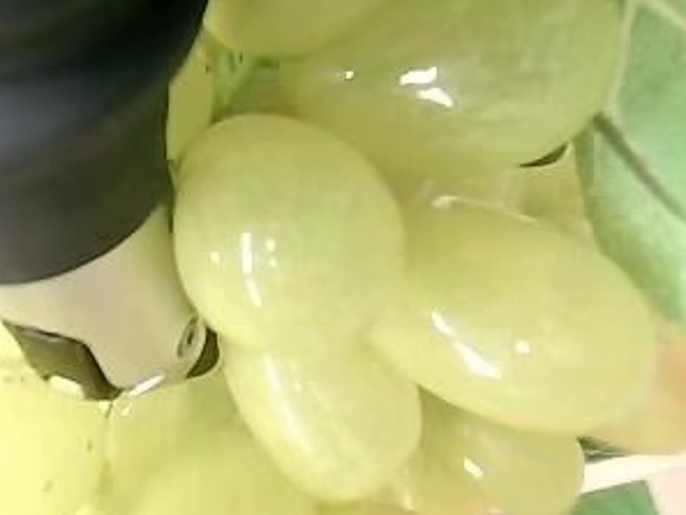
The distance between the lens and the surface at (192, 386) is 0.099 metres.
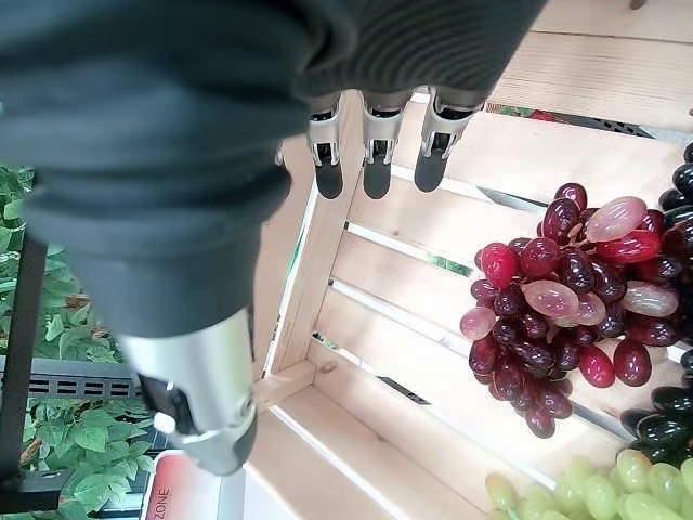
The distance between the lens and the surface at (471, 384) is 0.262 metres.
